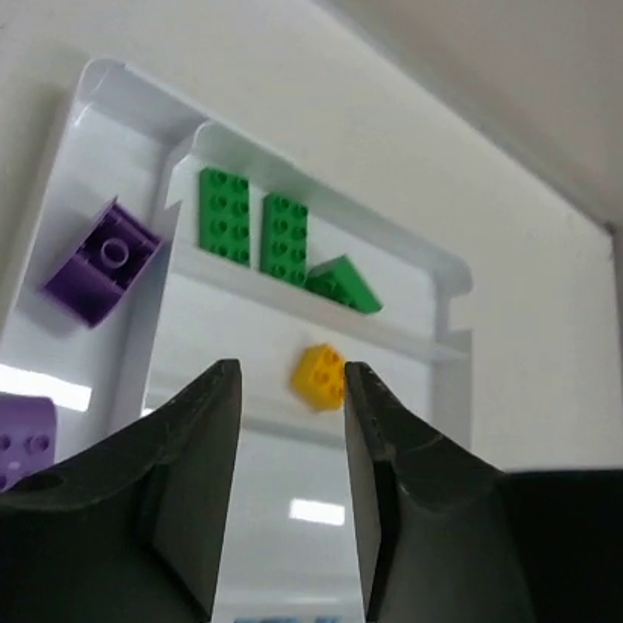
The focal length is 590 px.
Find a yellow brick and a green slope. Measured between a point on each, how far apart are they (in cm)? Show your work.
Yellow brick: pixel (319, 374), depth ≈ 37.3 cm
Green slope: pixel (340, 285), depth ≈ 39.0 cm
Offset in the image plane ≈ 5.8 cm
Depth offset = 39.0 - 37.3 = 1.7 cm
Total distance = sqrt(offset in the image plane^2 + depth offset^2) = sqrt(5.8^2 + 1.7^2) = 6.0 cm
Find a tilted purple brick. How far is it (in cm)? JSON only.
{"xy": [103, 262], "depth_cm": 27.9}
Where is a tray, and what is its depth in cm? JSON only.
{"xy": [124, 82], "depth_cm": 31.5}
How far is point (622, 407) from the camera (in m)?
0.703
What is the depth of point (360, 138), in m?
0.488
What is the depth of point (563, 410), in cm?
61.0
